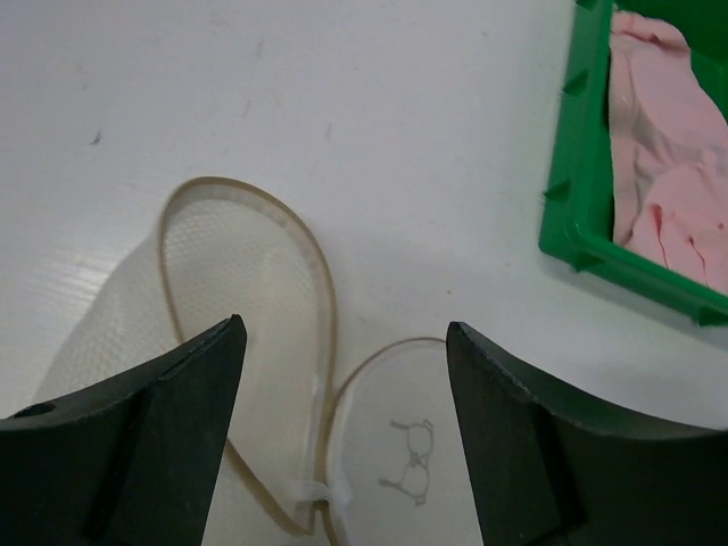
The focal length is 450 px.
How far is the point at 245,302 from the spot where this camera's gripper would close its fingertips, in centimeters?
12.5

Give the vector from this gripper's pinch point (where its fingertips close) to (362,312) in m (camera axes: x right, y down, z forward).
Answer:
(0.006, 0.009, 0.183)

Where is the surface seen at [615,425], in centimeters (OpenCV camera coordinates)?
(3.7, 2.2, 6.5)

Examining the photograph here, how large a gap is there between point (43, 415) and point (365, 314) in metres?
0.267

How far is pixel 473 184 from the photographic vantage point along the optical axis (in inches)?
15.42

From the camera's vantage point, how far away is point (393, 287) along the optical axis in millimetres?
345

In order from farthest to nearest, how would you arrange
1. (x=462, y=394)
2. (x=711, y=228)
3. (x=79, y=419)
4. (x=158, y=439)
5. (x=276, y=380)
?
(x=711, y=228) → (x=276, y=380) → (x=462, y=394) → (x=158, y=439) → (x=79, y=419)

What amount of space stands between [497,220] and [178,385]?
1.122ft

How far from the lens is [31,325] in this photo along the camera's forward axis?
0.265m

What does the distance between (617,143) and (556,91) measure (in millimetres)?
82

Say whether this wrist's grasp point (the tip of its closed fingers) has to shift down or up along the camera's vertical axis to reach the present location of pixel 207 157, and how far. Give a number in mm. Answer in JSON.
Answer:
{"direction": "up", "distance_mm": 104}

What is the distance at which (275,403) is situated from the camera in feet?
0.823

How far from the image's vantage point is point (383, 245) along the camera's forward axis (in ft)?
1.150

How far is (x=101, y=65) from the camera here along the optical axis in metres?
0.314

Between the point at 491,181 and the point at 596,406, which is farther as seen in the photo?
the point at 491,181

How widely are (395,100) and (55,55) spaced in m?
0.255

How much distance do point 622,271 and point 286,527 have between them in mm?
330

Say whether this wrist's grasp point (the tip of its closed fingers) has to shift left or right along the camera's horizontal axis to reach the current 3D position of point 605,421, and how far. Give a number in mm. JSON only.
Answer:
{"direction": "right", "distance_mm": 43}

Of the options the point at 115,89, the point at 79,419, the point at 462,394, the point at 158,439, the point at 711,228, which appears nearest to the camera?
the point at 79,419

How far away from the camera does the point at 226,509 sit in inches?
7.86

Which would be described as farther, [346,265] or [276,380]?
[346,265]

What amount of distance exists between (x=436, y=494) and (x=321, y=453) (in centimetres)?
10.5

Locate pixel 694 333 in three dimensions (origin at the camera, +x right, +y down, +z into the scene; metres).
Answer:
(0.326, 0.057, 0.433)

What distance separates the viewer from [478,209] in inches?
15.22

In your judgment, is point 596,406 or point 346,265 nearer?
point 596,406

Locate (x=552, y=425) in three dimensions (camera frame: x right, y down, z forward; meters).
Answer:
(0.030, 0.023, 0.069)

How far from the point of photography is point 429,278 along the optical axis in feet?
1.168
